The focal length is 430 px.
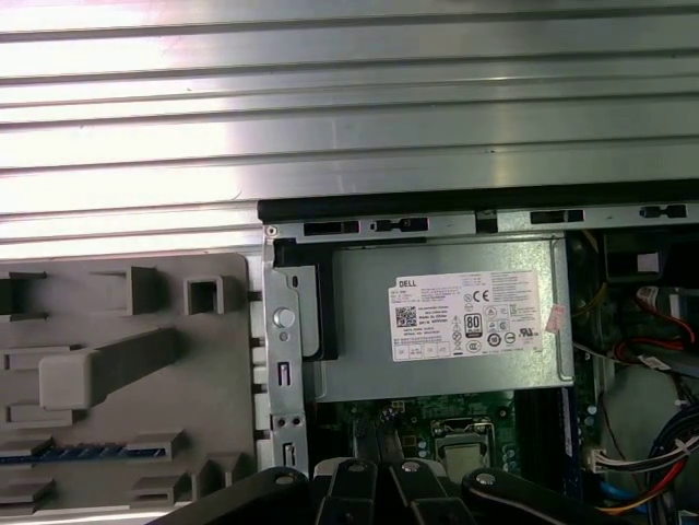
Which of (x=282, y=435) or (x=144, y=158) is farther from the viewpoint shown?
(x=144, y=158)

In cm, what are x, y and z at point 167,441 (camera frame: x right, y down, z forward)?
(-14.6, 13.9, 34.3)

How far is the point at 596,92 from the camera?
38.8cm

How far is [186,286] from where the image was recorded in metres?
0.33

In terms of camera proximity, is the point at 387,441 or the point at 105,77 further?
the point at 105,77

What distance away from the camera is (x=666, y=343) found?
30.4 centimetres

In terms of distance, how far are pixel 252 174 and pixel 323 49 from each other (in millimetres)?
128

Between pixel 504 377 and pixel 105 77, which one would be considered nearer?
pixel 504 377

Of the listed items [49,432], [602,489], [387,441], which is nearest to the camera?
[387,441]

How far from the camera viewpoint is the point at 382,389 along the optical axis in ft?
0.71

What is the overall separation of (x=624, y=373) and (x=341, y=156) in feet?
1.02

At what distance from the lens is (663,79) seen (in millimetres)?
389

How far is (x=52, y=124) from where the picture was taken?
1.230ft

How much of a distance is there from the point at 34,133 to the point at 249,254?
0.22 meters

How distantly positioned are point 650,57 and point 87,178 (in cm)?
51.6

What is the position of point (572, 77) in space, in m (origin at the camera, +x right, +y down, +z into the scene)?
(0.202, -0.172, 0.388)

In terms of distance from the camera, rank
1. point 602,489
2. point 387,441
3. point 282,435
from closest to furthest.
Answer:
point 387,441, point 282,435, point 602,489

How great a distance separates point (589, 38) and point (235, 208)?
1.163ft

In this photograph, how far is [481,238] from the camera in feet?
0.72

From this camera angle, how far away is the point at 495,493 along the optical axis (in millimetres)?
101

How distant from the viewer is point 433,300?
21.9cm

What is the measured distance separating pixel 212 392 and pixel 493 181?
0.30 metres

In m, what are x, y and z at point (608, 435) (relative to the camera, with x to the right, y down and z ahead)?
(0.222, 0.144, 0.365)
